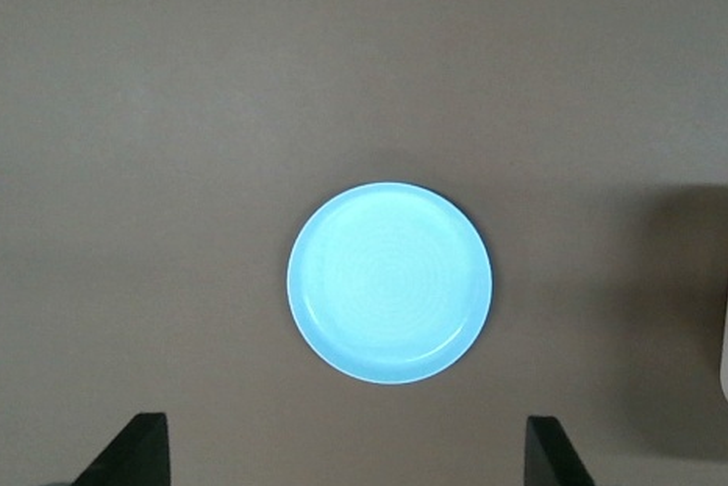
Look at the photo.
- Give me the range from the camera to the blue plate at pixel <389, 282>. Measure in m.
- around 0.563 metres
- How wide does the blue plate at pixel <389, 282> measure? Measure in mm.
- around 188 millimetres
